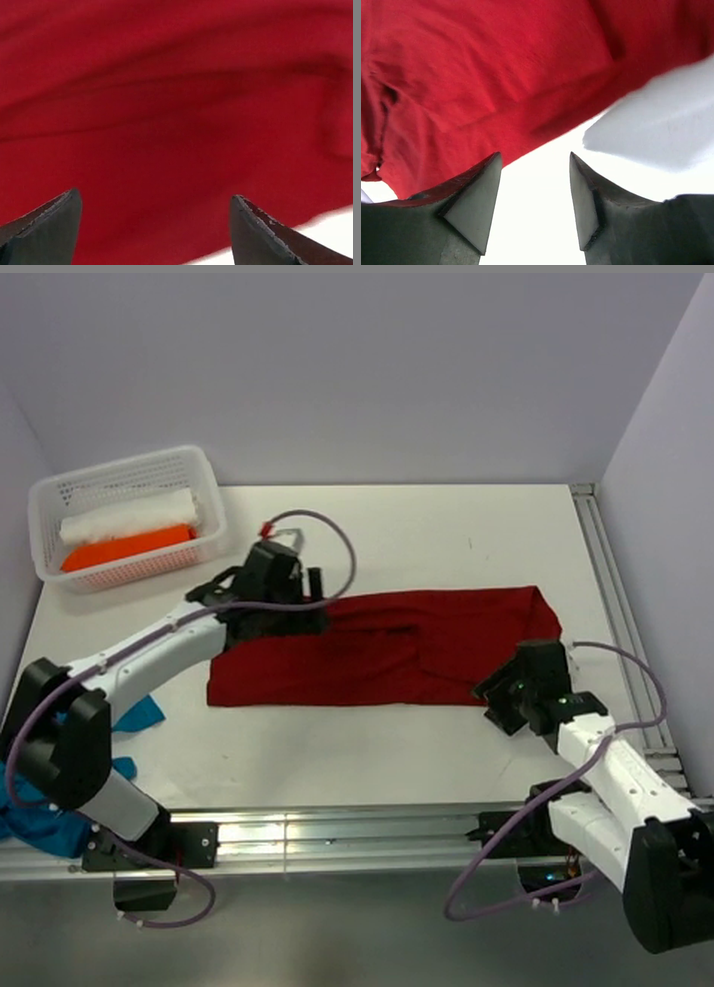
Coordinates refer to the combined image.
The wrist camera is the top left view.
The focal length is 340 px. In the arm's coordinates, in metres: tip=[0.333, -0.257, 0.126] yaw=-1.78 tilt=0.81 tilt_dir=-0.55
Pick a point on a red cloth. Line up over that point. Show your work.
Red cloth: pixel (150, 78)
Where the gripper would land: (110, 164)
Error right in the image ≈ 0.027 m
Error up in the image ≈ 0.063 m
Image right, in the arm's axes = (cos(yaw), sin(yaw)) = (cos(-1.78), sin(-1.78)) = (-0.208, -0.978)
Image up, in the arm's axes = (-sin(yaw), cos(yaw)) = (0.978, -0.208)
Move = error right * image right + error up * image up = 0.027 * (-0.208, -0.978) + 0.063 * (0.978, -0.208) = (0.056, -0.040) m
New position = tip + move = (0.333, -0.257) + (0.056, -0.040) = (0.389, -0.297) m
Length of the move = sqrt(0.056^2 + (-0.040)^2) = 0.069 m
Lined up to begin with (within 0.02 m)? 0.069 >= 0.02, so no
